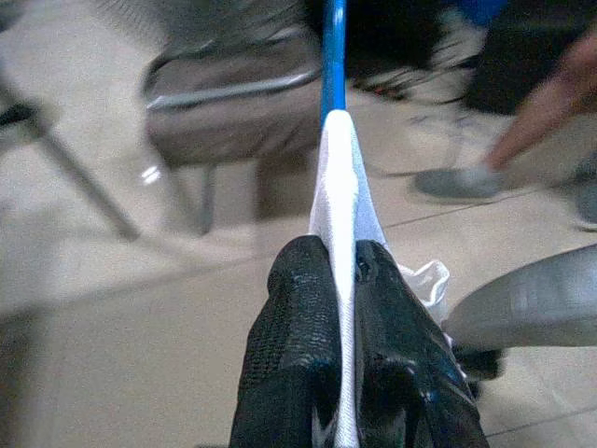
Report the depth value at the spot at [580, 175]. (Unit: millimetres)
1075 millimetres

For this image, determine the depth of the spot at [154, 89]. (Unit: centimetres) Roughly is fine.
88 centimetres

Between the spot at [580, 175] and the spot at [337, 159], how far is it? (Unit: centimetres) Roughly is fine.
127 centimetres

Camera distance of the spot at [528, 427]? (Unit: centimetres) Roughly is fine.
84 centimetres

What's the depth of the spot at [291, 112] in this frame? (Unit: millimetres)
846 millimetres

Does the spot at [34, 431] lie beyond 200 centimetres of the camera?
no

